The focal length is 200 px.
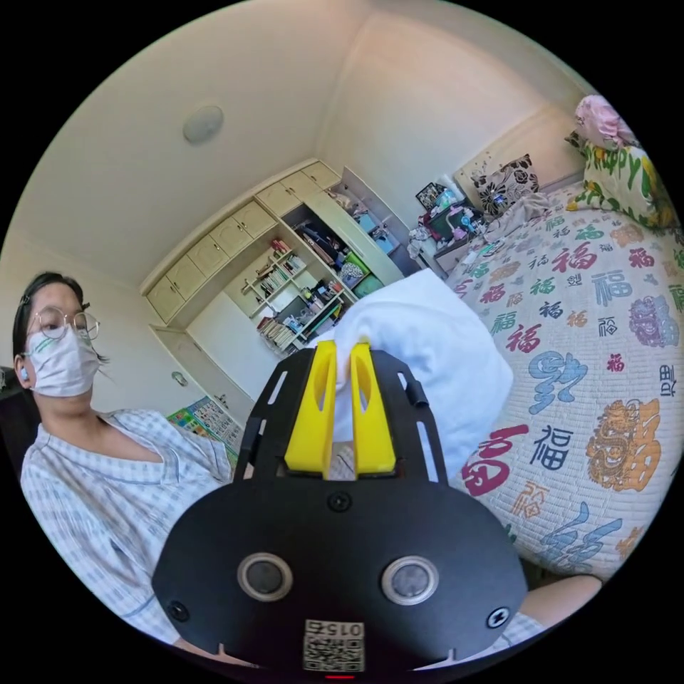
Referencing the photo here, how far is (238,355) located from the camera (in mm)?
3066

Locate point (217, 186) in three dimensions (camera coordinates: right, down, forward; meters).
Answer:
(-1.577, -2.093, 1.815)

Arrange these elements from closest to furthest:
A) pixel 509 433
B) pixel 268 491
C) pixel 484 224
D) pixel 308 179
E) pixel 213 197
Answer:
1. pixel 268 491
2. pixel 509 433
3. pixel 484 224
4. pixel 213 197
5. pixel 308 179

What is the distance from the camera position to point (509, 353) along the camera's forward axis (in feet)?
1.598

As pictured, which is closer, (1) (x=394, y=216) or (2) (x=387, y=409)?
(2) (x=387, y=409)

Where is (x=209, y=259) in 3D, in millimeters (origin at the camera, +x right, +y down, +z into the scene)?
(-1867, -1258, 2376)

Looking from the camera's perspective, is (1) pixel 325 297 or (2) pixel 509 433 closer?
(2) pixel 509 433

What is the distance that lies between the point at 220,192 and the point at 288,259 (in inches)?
60.90

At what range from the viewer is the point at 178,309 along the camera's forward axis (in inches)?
90.10

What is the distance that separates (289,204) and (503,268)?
9.738 feet

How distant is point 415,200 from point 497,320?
258.9 cm

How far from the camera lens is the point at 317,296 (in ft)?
9.942

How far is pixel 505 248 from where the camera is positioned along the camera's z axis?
3.166ft

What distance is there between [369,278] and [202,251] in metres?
2.585

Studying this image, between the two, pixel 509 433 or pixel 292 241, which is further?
pixel 292 241

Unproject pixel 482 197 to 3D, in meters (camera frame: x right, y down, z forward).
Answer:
(1.407, -1.452, 1.313)

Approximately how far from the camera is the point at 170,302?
2.236 meters

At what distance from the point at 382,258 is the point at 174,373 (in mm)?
3333

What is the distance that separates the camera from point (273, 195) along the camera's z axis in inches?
97.78

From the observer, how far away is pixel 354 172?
8.111 feet

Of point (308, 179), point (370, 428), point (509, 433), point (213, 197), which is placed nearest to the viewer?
point (370, 428)

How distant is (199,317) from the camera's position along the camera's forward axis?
2.865 meters

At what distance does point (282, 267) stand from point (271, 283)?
0.327 m
